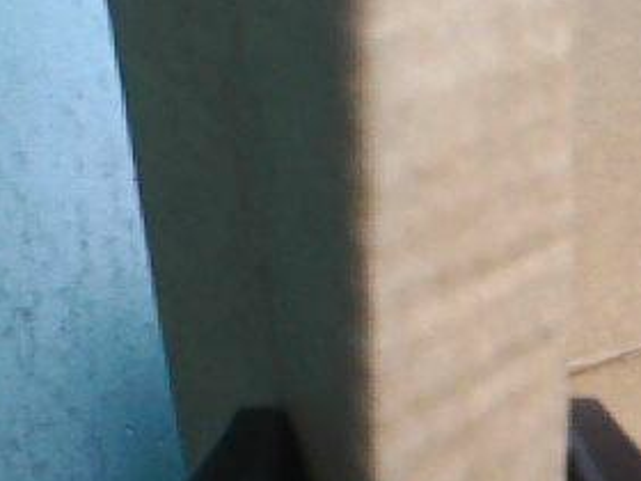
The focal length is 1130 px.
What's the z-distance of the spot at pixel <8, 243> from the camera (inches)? About 13.5 in.
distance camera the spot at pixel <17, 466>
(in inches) About 12.7 in.
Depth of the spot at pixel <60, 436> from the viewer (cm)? About 32.9 cm.
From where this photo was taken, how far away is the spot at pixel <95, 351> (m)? About 0.339 m.
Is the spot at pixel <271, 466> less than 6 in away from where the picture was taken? Yes.
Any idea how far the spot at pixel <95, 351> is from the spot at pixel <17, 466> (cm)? About 3.8 cm.
